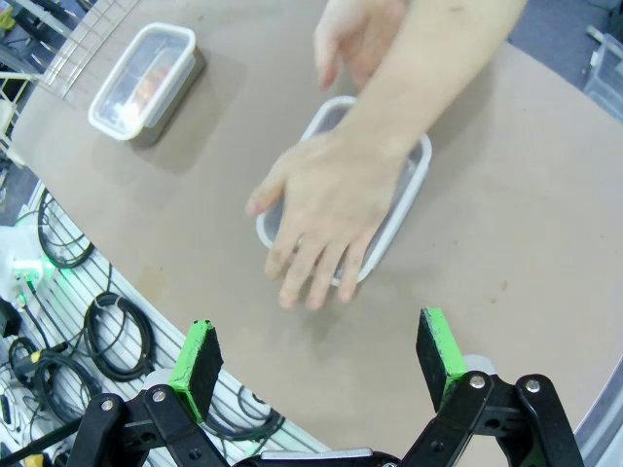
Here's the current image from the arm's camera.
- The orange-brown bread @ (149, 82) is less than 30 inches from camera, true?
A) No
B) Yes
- B
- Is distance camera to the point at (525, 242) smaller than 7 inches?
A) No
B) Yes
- A
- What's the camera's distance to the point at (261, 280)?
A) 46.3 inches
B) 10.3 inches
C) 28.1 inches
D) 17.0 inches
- D
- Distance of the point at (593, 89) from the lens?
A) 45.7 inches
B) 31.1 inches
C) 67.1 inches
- A
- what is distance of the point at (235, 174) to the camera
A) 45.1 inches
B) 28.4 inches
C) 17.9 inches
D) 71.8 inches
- C
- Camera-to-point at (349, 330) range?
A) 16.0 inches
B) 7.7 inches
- A
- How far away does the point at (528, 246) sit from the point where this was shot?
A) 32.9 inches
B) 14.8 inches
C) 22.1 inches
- B
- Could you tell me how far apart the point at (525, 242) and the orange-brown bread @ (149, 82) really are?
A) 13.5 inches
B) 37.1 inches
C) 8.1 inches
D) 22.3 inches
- D
